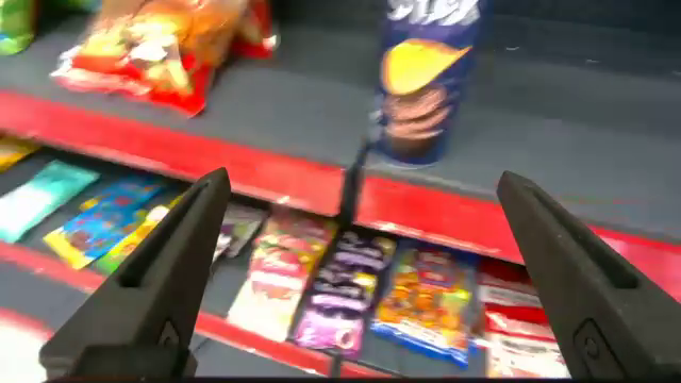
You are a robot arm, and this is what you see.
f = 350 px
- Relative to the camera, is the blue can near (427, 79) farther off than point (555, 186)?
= no
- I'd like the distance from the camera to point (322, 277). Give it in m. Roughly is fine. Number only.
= 0.66
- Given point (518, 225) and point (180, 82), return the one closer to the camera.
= point (518, 225)
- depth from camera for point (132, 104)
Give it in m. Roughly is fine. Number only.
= 0.35
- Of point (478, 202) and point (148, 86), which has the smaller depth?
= point (478, 202)
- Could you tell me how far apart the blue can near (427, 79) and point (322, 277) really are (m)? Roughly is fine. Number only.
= 0.49
